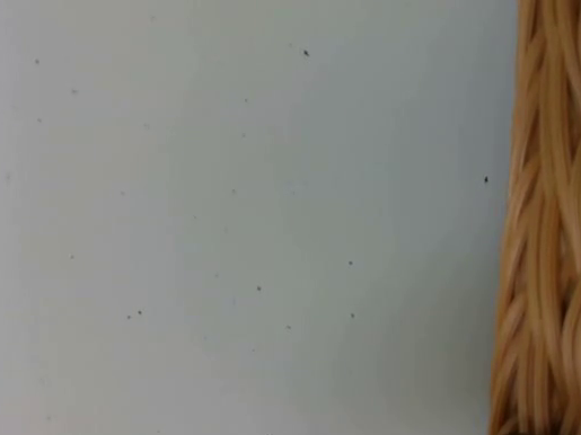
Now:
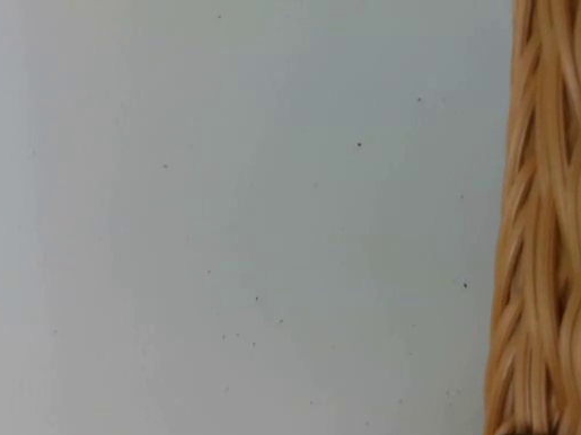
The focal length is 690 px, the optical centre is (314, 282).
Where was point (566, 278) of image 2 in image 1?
moved
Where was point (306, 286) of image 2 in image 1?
[102, 48]
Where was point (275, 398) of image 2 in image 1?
[74, 188]
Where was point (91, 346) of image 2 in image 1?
out of view
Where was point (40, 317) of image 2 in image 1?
out of view
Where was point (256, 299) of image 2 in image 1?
[35, 63]
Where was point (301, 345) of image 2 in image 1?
[103, 123]
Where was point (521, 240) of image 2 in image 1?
moved
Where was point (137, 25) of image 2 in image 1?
out of view
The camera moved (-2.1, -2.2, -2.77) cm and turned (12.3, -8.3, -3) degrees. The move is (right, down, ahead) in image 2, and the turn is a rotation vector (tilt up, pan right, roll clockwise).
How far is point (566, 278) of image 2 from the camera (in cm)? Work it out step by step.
Same point in image 1: it moved, so can't triangulate
Depth ≈ 12.5 cm
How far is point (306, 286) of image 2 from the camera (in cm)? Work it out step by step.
Same point in image 1: (102, 48)
Lens distortion: small
With the camera's turn undone = (102, 48) rotated by (-12.3, 8.3, 3) degrees = (223, 202)
Shift in y = 202 − 286 = -84 px
Pixels from centre = 202 − 282 = -80 px
Depth = (focal length × move down − pixels from centre × move ahead) ÷ shift = (690 × (-2.2) − (-80) × (-2.77)) ÷ (-84) = (-1518 − 221.6) ÷ (-84) = -1739.6 ÷ (-84) = 20.7 cm
